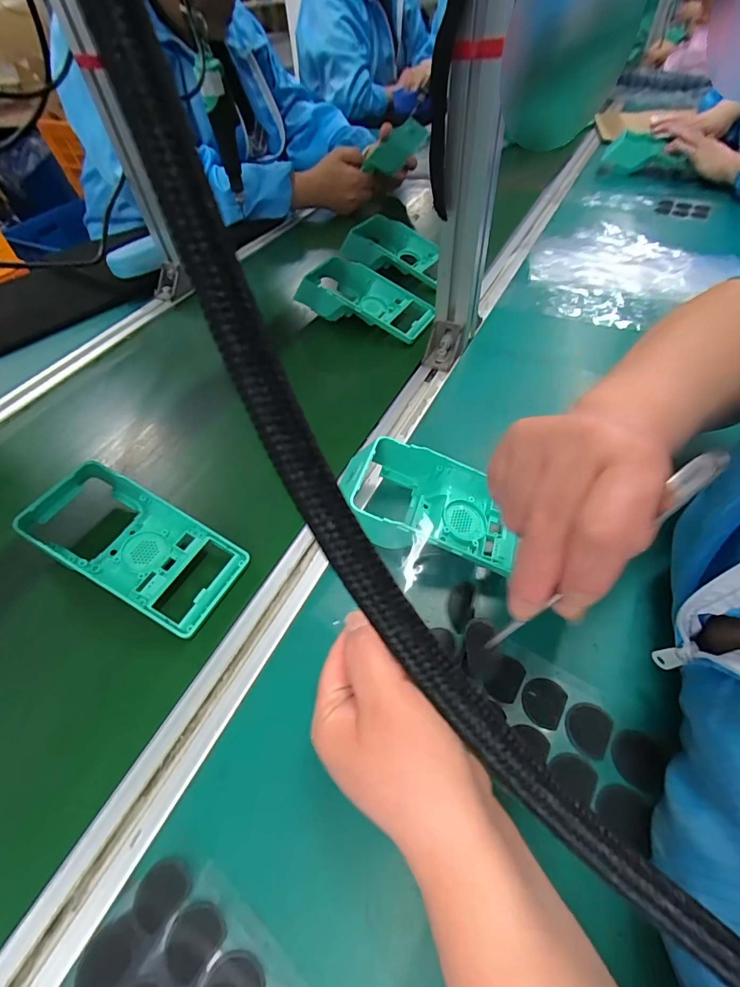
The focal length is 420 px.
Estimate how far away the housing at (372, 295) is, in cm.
56.7
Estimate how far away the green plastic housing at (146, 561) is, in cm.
34.6
